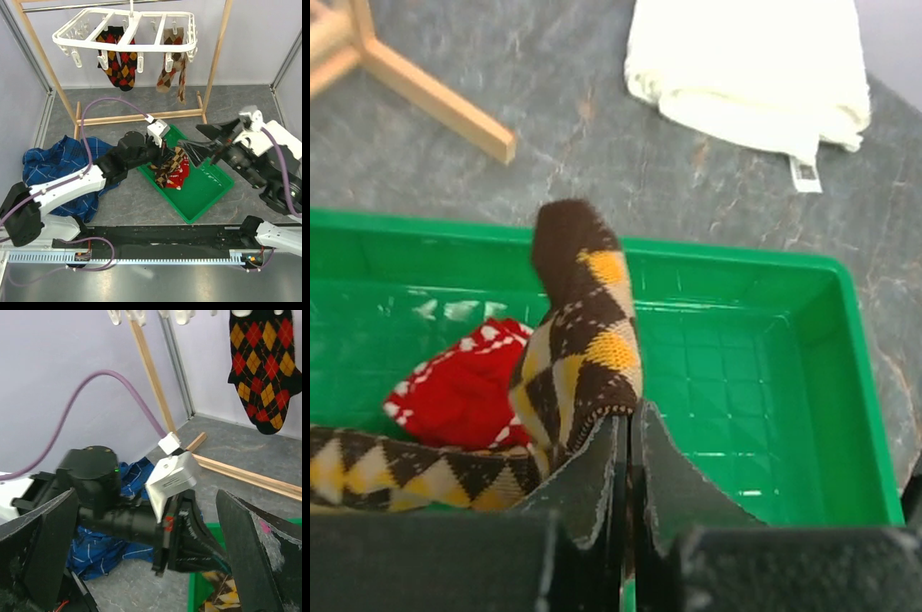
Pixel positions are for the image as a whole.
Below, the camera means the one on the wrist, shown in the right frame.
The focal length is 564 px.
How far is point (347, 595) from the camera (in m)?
0.031
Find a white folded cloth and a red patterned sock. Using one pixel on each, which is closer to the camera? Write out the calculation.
White folded cloth: pixel (746, 65), depth ≈ 46.4 cm
Red patterned sock: pixel (467, 387), depth ≈ 29.3 cm
Compare the depths: 29.3 < 46.4
Closer to the camera: red patterned sock
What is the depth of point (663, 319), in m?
0.396
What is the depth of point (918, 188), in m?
0.522
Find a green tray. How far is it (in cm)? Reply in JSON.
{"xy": [802, 371], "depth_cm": 40.8}
